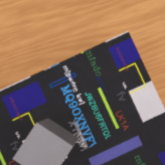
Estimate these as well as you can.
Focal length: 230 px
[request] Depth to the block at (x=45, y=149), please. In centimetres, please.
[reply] About 14.8cm
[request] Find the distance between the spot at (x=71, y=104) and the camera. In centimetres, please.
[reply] About 17.5cm
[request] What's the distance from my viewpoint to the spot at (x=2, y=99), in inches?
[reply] About 7.2in
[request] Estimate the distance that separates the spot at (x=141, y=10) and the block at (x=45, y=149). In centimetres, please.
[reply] About 14.5cm
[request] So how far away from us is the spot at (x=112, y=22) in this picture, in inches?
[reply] About 8.2in
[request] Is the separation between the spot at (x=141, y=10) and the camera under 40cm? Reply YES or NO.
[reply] YES
